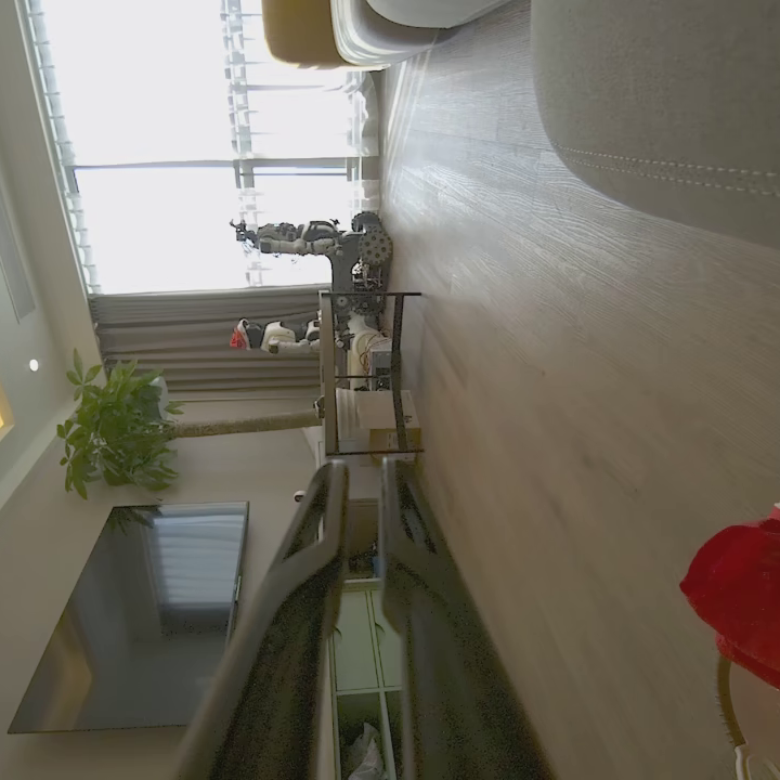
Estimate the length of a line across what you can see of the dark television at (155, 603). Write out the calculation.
True span ≈ 119.2 cm
Edges: (99, 729), (200, 503)
Span in pixels = sqrt((200 - 99)^2 + (729 - 503)^2) = 248 px
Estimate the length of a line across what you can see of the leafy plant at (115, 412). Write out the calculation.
True span ≈ 83.6 cm
Edges: (111, 368), (122, 485)
Span in pixels = sqrt((122 - 111)^2 + (485 - 368)^2) = 118 px
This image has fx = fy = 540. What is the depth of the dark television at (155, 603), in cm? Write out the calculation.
Distance from the camera = focal length * true span / span in pixels = 540 * 119.2 / 248 = 259.5 cm
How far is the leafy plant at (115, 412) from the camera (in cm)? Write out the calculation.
Distance from the camera = focal length * true span / span in pixels = 540 * 83.6 / 118 = 382.6 cm
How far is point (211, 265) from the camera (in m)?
4.067
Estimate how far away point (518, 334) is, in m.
1.345
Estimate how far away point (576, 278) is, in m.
1.027
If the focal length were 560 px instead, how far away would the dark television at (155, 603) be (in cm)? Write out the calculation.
Distance from the camera = focal length * true span / span in pixels = 560 * 119.2 / 248 = 269.2 cm
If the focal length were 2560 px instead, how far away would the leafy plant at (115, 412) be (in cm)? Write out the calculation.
Distance from the camera = focal length * true span / span in pixels = 2560 * 83.6 / 118 = 1813.7 cm
